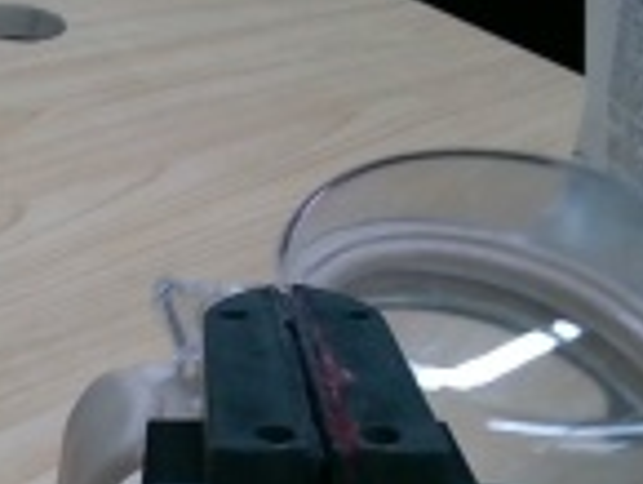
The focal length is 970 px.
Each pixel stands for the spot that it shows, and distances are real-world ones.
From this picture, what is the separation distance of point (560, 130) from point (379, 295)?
0.330 meters

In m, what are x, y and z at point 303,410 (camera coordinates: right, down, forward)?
(-0.002, 0.016, 0.089)

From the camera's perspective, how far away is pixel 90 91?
42.2 centimetres

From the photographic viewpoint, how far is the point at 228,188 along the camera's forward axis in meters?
0.374

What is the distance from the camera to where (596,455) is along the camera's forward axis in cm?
15.4

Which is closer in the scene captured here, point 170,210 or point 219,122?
point 170,210

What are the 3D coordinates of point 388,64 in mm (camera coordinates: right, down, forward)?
(32, -91, 516)

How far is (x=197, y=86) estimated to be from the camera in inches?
17.69

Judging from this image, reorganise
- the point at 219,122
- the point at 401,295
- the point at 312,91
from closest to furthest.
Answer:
the point at 401,295
the point at 219,122
the point at 312,91

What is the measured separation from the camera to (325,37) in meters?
0.531

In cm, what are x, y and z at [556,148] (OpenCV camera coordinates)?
(10.6, -4.2, 46.7)

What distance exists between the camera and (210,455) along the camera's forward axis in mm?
80

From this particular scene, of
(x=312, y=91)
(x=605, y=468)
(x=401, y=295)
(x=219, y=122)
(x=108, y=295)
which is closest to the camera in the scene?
(x=605, y=468)

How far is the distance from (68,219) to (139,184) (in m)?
0.040

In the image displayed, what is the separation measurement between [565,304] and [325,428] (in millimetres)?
106

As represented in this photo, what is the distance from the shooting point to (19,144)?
37.0cm

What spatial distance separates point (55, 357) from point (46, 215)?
0.077 meters

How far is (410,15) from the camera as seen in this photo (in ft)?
1.933

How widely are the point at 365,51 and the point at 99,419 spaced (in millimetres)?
422

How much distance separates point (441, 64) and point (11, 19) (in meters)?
0.224

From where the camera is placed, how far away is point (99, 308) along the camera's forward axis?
295mm

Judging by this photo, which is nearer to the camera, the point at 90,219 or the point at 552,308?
the point at 552,308

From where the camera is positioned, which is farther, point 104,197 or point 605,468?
point 104,197
